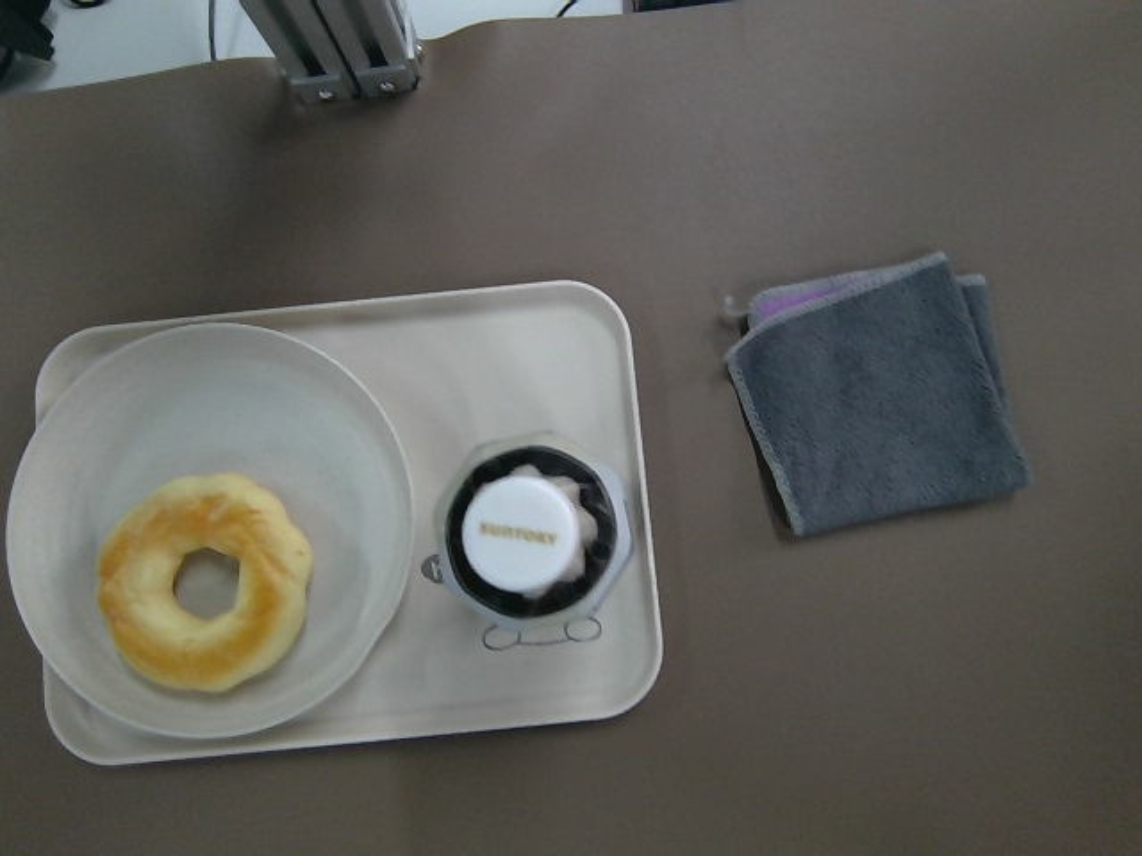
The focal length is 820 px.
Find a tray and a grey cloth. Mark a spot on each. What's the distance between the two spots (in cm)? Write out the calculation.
Tray: pixel (473, 366), depth ~ 43.3 cm
Grey cloth: pixel (866, 370), depth ~ 42.2 cm
Gap in the image plane ~ 20.2 cm
Depth gap = 43.3 - 42.2 = 1.1 cm
Total distance = sqrt(gap in the image plane**2 + depth gap**2) = sqrt(20.2**2 + 1.1**2) = 20.2 cm
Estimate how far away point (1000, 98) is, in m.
0.45
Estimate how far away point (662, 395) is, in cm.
43.1
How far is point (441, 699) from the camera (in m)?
0.41
